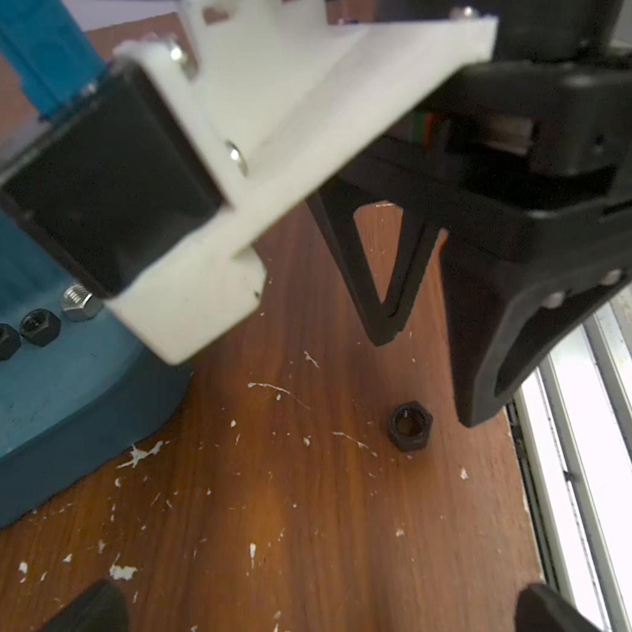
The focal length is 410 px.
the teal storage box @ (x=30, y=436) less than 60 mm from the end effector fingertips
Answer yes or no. No.
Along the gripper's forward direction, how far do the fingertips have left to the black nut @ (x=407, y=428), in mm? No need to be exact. 109 mm.
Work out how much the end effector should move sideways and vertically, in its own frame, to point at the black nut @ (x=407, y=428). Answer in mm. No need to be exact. Right 48 mm / down 35 mm.
